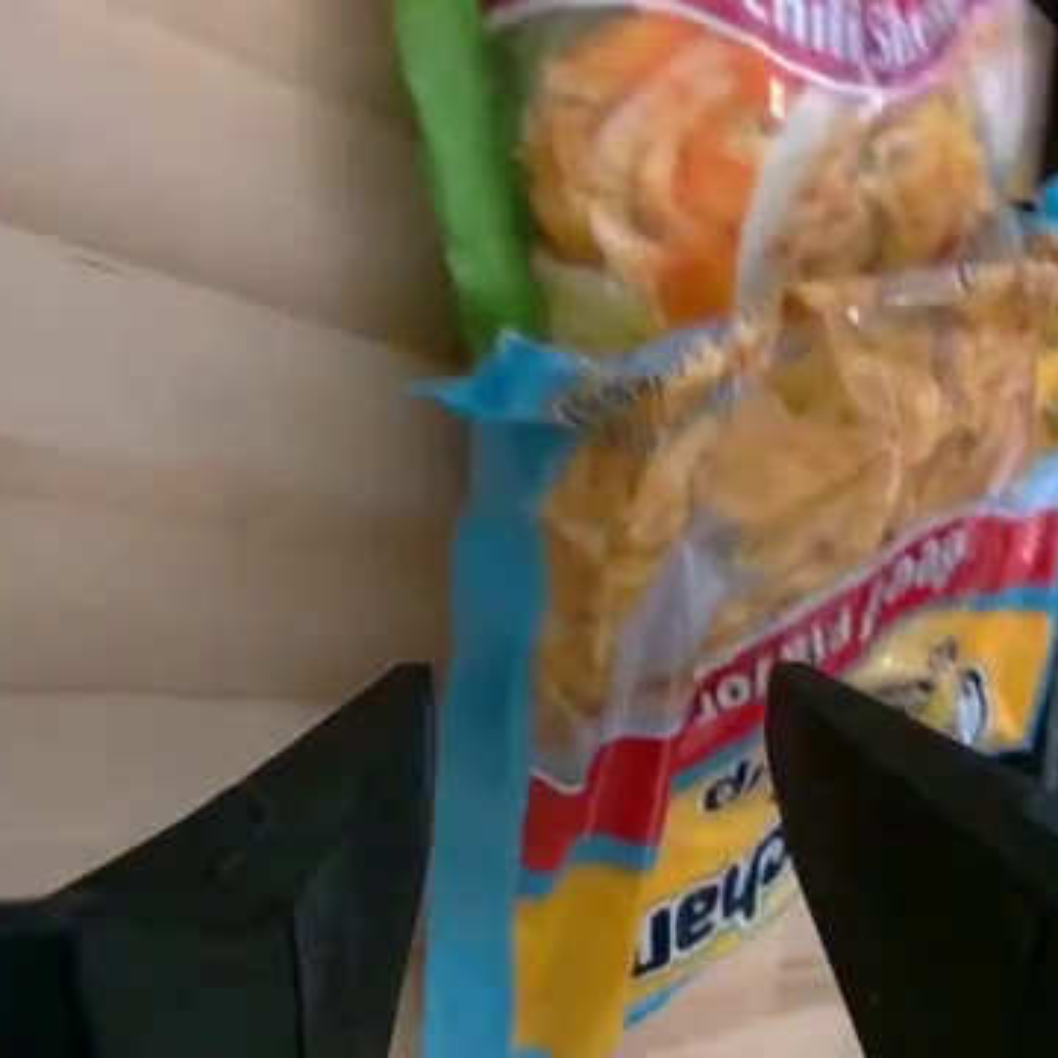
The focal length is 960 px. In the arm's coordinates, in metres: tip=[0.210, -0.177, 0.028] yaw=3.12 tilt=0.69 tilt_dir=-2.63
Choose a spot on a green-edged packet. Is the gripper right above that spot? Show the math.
Green-edged packet: at (765, 148)
Spot straight below the gripper: (502, 670)
Gap right in the image ≈ 0.038 m
Gap up in the image ≈ 0.074 m
Image right, in the arm's axes = (cos(yaw), sin(yaw)) = (cos(3.12), sin(3.12)) = (-1.000, 0.022)
Image up, in the arm's axes = (-sin(yaw), cos(yaw)) = (-0.022, -1.000)
Move = gap right × image right + gap up × image up = 0.038 × (-1.000, 0.022) + 0.074 × (-0.022, -1.000) = (-0.040, -0.073) m
Goal = tip + move = (0.210, -0.177) + (-0.040, -0.073) = (0.170, -0.250) m
Distance to move = √((-0.040)² + (-0.073)²) = 0.083 m
Lined up (within 0.02 m)? 0.083 ≥ 0.02, so no
